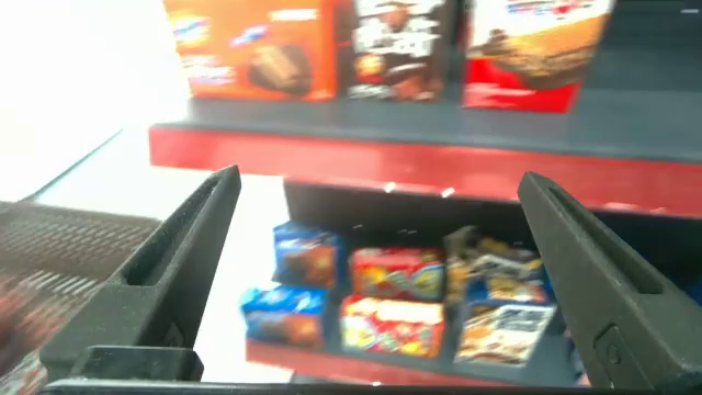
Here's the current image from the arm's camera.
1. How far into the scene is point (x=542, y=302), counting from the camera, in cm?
roughly 49 cm
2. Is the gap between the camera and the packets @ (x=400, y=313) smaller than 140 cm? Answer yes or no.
yes
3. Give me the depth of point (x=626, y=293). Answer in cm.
roughly 8 cm
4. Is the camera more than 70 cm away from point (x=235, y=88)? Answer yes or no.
no
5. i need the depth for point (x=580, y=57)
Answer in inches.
roughly 13 in
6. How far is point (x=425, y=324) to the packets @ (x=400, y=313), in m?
roughly 0.04 m
